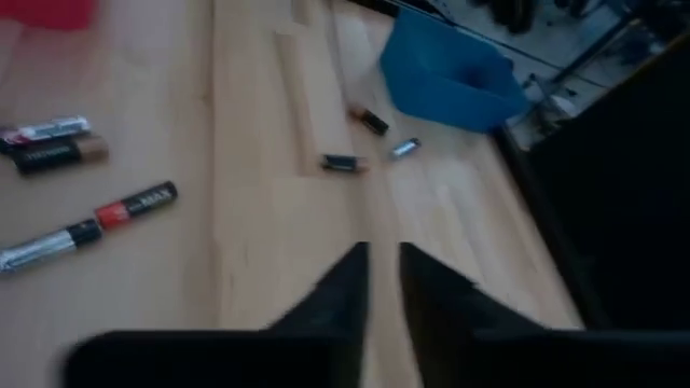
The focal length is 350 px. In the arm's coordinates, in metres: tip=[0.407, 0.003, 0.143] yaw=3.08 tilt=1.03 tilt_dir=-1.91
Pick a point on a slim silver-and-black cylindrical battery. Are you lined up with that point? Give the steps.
Slim silver-and-black cylindrical battery: pixel (58, 243)
Spot straight below the gripper: (263, 351)
Offset right in the image ~ -0.129 m
Offset up in the image ~ 0.044 m
Image right, in the arm's axes = (cos(yaw), sin(yaw)) = (cos(3.08), sin(3.08)) = (-0.998, 0.062)
Image up, in the arm's axes = (-sin(yaw), cos(yaw)) = (-0.062, -0.998)
Move = offset right * image right + offset up * image up = -0.129 * (-0.998, 0.062) + 0.044 * (-0.062, -0.998) = (0.126, -0.052) m
New position = tip + move = (0.407, 0.003) + (0.126, -0.052) = (0.533, -0.049) m
Length of the move = sqrt(0.126**2 + (-0.052)**2) = 0.136 m
Lined up (within 0.02 m)? 0.136 >= 0.02, so no
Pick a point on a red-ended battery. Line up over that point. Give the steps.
Red-ended battery: pixel (115, 213)
Spot straight below the gripper: (263, 351)
Offset right in the image ~ -0.107 m
Offset up in the image ~ 0.069 m
Image right, in the arm's axes = (cos(yaw), sin(yaw)) = (cos(3.08), sin(3.08)) = (-0.998, 0.062)
Image up, in the arm's axes = (-sin(yaw), cos(yaw)) = (-0.062, -0.998)
Move = offset right * image right + offset up * image up = -0.107 * (-0.998, 0.062) + 0.069 * (-0.062, -0.998) = (0.103, -0.075) m
New position = tip + move = (0.407, 0.003) + (0.103, -0.075) = (0.510, -0.072) m
Length of the move = sqrt(0.103**2 + (-0.075)**2) = 0.127 m
Lined up to begin with (within 0.02 m)? 0.127 >= 0.02, so no
